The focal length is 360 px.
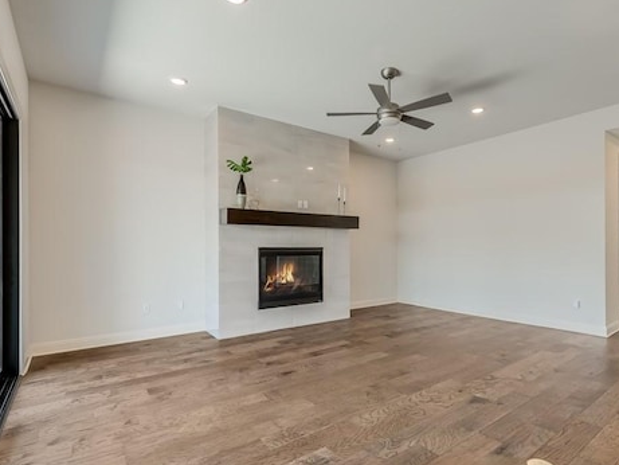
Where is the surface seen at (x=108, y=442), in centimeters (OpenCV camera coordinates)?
(-121, 129, 234)

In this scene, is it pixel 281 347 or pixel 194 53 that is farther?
pixel 281 347

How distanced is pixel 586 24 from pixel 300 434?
3690 mm

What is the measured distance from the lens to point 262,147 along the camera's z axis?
5167mm

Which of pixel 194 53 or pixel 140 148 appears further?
pixel 140 148

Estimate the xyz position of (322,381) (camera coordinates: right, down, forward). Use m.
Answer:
(0.13, 1.32, 3.17)

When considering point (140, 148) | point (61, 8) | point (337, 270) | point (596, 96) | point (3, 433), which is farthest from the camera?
point (337, 270)

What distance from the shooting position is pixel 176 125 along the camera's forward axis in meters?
5.12

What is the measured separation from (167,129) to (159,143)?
21 centimetres

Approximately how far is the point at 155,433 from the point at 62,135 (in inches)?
143

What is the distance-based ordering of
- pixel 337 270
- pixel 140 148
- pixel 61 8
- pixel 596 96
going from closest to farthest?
pixel 61 8
pixel 596 96
pixel 140 148
pixel 337 270

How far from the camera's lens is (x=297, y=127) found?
5.47 meters

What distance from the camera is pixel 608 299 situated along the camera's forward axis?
4236 millimetres

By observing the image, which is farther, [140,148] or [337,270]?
[337,270]

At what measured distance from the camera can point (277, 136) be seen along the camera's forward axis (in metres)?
5.30

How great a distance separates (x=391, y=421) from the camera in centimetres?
236

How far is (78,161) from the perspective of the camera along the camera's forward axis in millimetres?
4581

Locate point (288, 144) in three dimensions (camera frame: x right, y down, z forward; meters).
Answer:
(-0.27, -1.26, 5.40)

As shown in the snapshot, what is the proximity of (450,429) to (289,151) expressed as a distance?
420 centimetres

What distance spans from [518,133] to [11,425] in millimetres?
6420

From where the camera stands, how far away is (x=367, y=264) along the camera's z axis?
688 centimetres

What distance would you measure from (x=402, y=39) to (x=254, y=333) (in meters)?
3.82

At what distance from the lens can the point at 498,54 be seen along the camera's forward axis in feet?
10.5
